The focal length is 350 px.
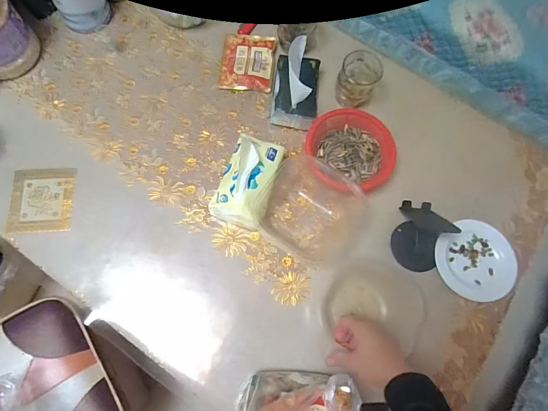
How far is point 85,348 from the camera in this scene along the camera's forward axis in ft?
2.370

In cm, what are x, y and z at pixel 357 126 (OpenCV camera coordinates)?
(16.3, -15.7, 70.6)

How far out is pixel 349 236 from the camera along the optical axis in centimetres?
65.6

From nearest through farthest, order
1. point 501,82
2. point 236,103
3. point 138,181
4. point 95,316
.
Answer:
point 95,316
point 138,181
point 236,103
point 501,82

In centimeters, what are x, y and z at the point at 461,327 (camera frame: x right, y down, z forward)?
(33.2, 21.8, 64.6)

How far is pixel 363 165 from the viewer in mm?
697

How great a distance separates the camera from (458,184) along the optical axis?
0.725 meters

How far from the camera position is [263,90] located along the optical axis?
0.743 m

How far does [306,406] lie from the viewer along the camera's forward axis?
1.657ft

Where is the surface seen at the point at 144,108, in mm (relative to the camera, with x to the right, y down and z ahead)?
(-272, -202, 719)

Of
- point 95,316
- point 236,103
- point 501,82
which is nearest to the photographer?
point 95,316

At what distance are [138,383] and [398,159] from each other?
91.1cm

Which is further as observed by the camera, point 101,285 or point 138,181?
point 138,181

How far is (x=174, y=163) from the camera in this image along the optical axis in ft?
2.260

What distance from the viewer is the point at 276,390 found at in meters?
0.533

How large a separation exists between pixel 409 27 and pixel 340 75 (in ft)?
1.736

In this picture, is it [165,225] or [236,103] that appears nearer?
[165,225]

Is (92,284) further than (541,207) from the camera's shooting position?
No

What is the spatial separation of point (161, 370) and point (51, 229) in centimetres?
32.3

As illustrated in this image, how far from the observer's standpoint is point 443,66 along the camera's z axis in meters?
1.108

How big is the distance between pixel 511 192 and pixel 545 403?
21.62 inches

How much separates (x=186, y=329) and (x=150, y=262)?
5.34 inches

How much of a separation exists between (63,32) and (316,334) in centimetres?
82.8
